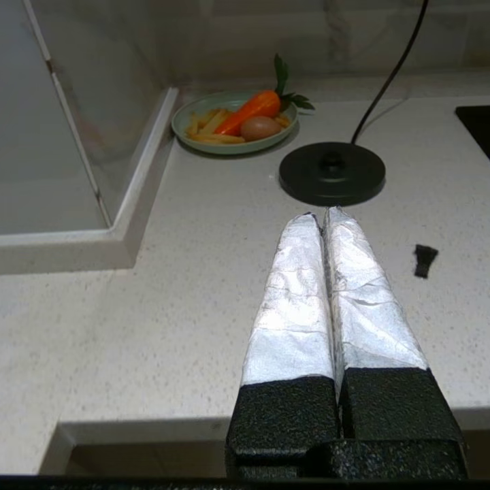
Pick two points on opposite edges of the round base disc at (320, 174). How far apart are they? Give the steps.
Real size ≈ 14.0 cm
Edge pixels: (279, 174), (384, 174)
Size in pixels = 384 - 279 = 105 px
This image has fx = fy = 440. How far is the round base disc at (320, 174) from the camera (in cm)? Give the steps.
Distance = focal length * real size / size in pixels = 440 * 14.0 / 105 = 58.7 cm
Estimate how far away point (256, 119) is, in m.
0.67
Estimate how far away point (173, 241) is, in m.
0.52
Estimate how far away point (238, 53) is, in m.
0.75
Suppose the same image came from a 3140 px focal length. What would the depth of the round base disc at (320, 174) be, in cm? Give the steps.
Distance = focal length * real size / size in pixels = 3140 * 14.0 / 105 = 418.7 cm
